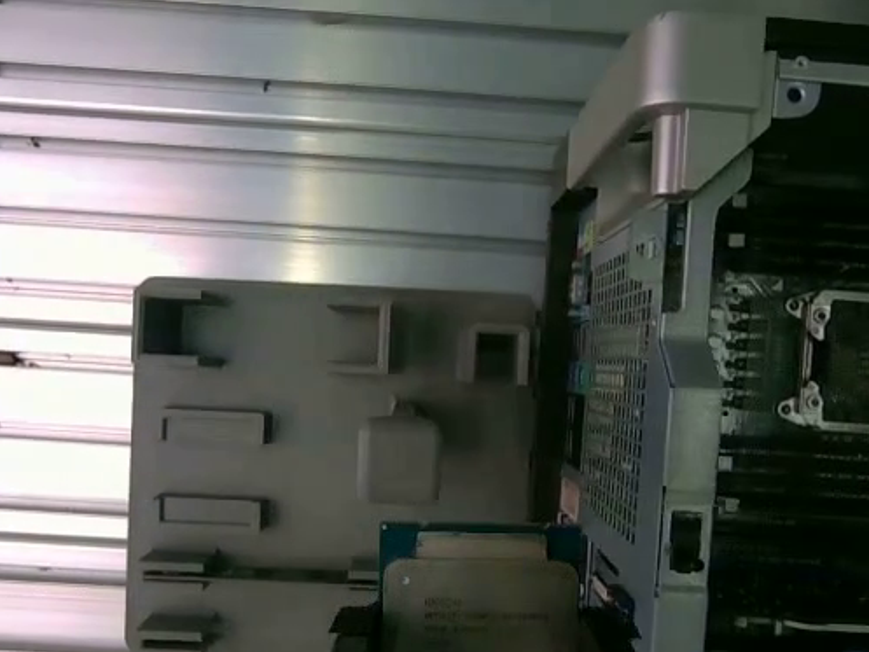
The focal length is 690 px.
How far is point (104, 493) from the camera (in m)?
0.380
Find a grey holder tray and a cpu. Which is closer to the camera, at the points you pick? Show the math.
Grey holder tray: at (263, 465), depth ≈ 37.5 cm
Cpu: at (479, 651), depth ≈ 14.5 cm
Depths: 14.5 < 37.5
Closer to the camera: cpu
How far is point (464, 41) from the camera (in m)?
0.380
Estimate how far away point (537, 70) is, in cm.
38.1
